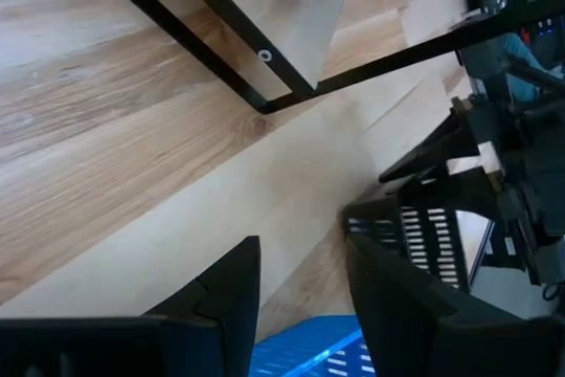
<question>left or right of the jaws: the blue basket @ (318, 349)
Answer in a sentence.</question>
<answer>Relative to the end effector, the blue basket @ (318, 349) falls on the right.</answer>
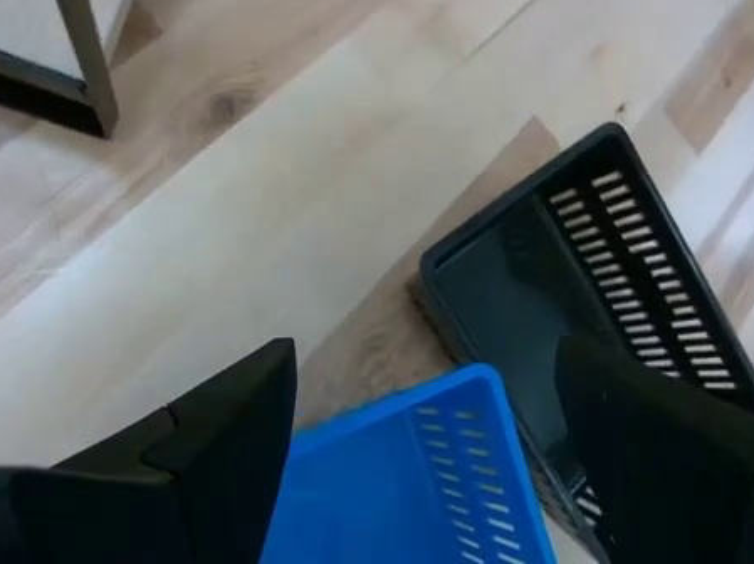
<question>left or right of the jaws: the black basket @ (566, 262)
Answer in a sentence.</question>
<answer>Relative to the end effector, the black basket @ (566, 262) falls on the right.</answer>
